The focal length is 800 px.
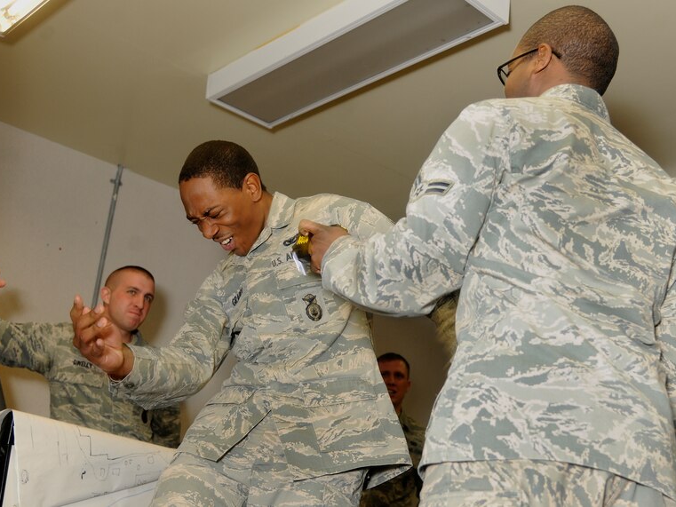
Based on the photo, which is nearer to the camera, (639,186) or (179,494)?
(639,186)

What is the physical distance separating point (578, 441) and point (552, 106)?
0.59 metres

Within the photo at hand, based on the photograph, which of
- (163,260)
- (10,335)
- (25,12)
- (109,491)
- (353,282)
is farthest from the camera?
(163,260)

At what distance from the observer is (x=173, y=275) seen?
5.08 metres

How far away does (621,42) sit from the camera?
333cm

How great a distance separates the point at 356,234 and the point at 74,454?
951 millimetres

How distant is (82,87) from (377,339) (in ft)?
10.8

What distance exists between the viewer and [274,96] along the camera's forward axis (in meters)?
3.82

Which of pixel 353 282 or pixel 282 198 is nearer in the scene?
pixel 353 282

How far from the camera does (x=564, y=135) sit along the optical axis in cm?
139

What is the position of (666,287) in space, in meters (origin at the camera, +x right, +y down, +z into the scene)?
(0.61, 0.06, 1.49)

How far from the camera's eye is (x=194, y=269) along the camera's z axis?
5228 mm

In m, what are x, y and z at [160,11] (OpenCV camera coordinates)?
(-0.75, -1.02, 3.37)

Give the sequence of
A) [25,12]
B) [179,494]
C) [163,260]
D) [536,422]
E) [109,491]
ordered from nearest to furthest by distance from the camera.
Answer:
[536,422]
[179,494]
[109,491]
[25,12]
[163,260]

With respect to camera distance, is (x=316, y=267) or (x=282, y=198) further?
(x=282, y=198)

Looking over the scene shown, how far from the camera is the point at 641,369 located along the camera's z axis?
1256 millimetres

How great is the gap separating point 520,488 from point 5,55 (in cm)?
346

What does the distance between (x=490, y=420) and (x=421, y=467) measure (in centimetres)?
15

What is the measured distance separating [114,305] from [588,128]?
9.51 feet

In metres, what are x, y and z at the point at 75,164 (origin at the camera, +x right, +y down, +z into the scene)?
(-1.57, -0.53, 4.75)

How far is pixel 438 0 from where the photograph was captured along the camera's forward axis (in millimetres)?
2954

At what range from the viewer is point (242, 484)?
6.61 feet

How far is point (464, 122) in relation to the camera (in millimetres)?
1387
